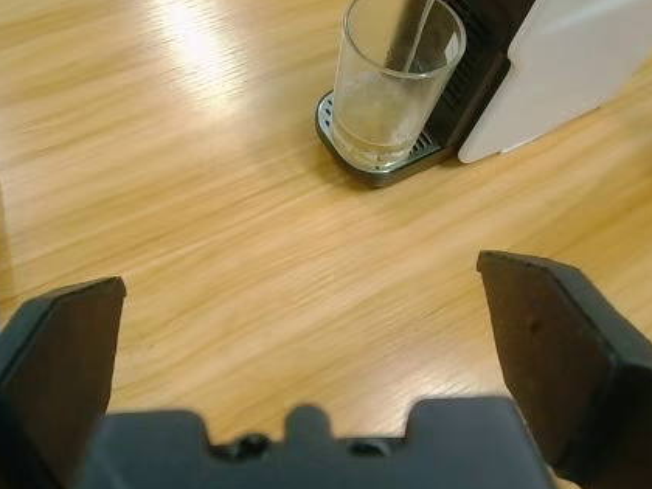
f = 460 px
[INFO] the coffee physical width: 0.05m
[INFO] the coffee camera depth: 0.28m
